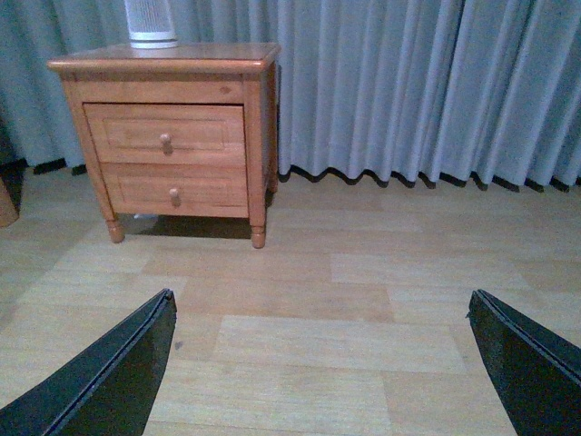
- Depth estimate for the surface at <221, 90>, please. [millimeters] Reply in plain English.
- Looking through the camera, the surface at <221, 90> is about 788 mm away.
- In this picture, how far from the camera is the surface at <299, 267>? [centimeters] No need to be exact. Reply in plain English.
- The z-distance from the camera to the surface at <299, 267> is 98 cm.
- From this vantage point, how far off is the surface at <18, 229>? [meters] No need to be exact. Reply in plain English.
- The camera sees the surface at <18, 229> at a depth of 1.13 m.
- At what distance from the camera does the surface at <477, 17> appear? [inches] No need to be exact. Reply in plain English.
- The distance between the lens and the surface at <477, 17> is 36 in.
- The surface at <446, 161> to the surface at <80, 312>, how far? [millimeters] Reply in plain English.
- The surface at <80, 312> lies at a distance from the surface at <446, 161> of about 1060 mm.
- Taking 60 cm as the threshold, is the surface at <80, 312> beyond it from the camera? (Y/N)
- Y
